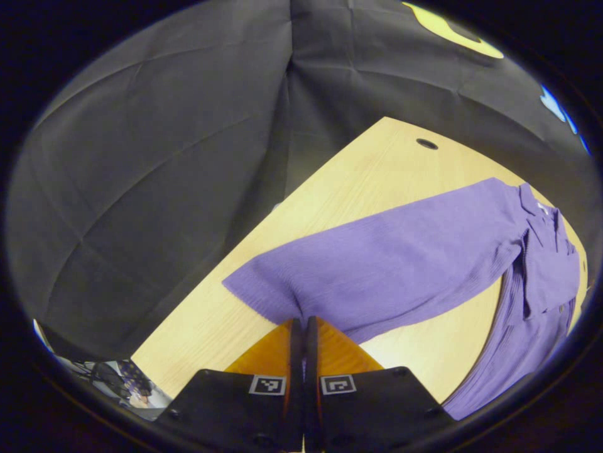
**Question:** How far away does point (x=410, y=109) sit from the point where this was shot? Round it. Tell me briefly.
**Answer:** Measured from the camera, point (x=410, y=109) is 19 inches away.

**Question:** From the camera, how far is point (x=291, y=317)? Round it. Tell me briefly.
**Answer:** Looking through the camera, point (x=291, y=317) is about 6 inches away.

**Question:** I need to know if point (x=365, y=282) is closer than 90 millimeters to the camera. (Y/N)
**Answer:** N

